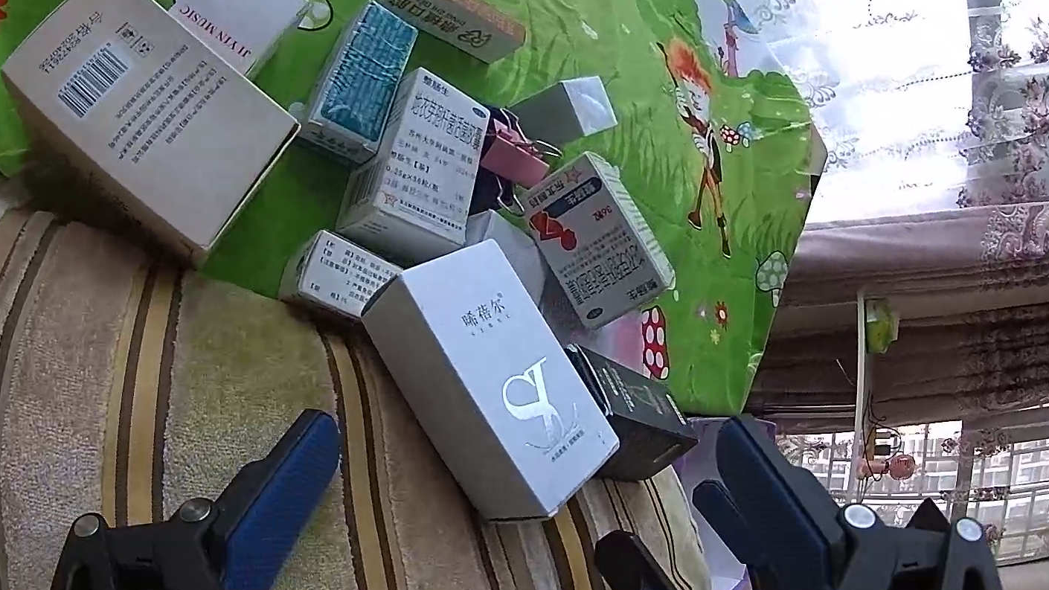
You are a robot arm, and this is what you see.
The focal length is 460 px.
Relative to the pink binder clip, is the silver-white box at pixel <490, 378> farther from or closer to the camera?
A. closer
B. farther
A
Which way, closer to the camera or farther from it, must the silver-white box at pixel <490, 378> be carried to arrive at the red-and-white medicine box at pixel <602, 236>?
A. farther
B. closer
A
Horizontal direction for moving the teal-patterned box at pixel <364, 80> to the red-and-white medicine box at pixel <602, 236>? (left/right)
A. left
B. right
B
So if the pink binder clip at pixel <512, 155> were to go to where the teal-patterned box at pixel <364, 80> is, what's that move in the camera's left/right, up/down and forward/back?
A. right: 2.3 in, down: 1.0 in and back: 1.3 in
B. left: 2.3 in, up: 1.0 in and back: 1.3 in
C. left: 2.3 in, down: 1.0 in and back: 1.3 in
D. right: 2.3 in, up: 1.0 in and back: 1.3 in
B
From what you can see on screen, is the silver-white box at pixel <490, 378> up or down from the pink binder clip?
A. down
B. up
A
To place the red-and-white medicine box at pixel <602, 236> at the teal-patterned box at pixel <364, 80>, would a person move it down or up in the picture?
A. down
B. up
B
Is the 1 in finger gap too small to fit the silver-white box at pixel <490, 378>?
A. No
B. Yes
B
